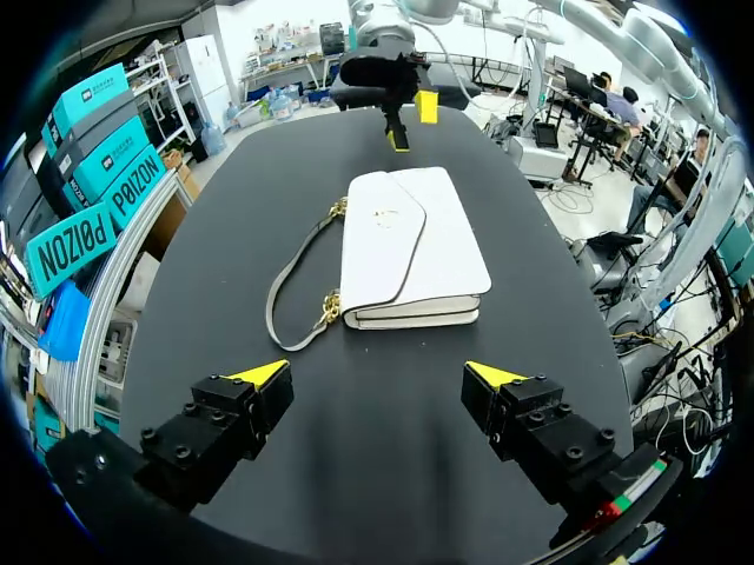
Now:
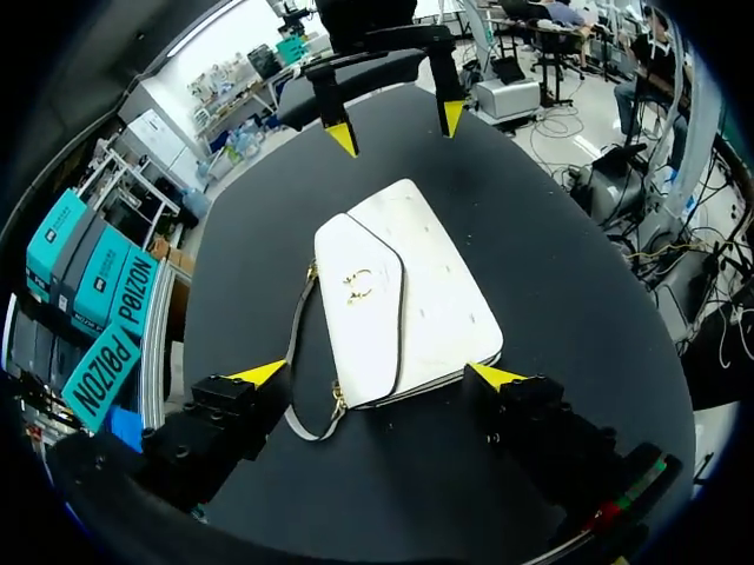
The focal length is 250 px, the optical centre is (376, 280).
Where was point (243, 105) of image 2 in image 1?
[294, 69]
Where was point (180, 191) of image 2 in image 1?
[203, 123]
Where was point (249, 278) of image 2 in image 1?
[267, 200]
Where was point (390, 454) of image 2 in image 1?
[360, 377]
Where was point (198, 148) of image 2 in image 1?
[236, 91]
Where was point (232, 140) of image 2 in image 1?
[270, 97]
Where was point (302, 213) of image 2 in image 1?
[336, 167]
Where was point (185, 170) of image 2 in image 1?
[216, 105]
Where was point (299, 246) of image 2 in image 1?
[326, 190]
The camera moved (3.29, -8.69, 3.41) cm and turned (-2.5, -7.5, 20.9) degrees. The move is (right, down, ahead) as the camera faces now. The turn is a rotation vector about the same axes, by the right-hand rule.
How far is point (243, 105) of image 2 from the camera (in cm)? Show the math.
Same point in image 1: (294, 69)
Lens distortion: too large to triangulate
Depth by eye ≈ 304.1 cm
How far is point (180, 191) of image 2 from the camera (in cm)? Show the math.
Same point in image 1: (203, 123)
Lens distortion: too large to triangulate
Depth by eye ≈ 261.0 cm
